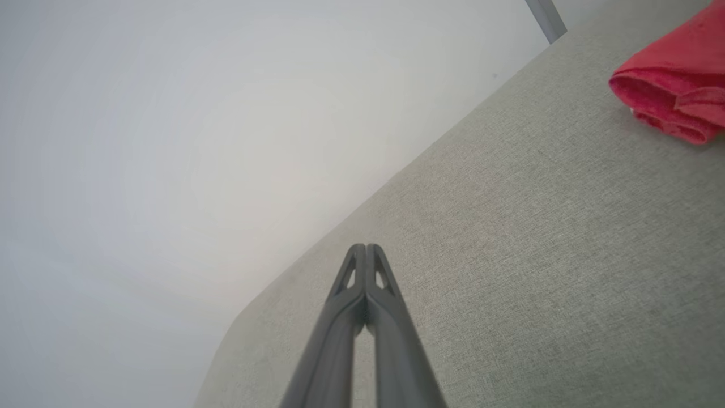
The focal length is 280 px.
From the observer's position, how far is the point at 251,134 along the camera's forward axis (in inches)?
21.68

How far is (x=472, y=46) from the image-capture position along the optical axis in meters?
0.501

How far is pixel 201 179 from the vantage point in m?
0.563

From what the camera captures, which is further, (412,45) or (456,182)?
(412,45)

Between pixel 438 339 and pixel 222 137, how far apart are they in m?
0.531

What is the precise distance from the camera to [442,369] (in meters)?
0.193

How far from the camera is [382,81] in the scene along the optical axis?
0.532 meters

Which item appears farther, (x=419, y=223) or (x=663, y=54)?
(x=419, y=223)

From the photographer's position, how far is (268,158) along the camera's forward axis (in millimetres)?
570

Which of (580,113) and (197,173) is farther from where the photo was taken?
(197,173)

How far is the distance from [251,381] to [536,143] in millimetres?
448

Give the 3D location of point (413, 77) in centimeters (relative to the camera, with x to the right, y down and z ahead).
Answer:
(9.6, -28.3, 52.8)

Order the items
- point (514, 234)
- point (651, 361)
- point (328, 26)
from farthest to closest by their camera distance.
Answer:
point (328, 26) → point (514, 234) → point (651, 361)

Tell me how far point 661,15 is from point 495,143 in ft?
0.565

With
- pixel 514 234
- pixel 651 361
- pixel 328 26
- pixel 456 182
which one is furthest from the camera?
pixel 328 26

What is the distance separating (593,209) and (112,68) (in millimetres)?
642

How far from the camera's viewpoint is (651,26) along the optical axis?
0.750ft

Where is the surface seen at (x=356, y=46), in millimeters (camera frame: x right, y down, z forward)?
(-11, -323, 498)

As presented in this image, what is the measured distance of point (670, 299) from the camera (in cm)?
12.8

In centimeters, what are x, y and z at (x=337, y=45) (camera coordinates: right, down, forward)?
(-4.5, -32.3, 49.6)

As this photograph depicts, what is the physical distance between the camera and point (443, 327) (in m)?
0.209

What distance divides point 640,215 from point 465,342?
0.423 feet

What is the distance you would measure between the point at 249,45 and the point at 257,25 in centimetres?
3.4
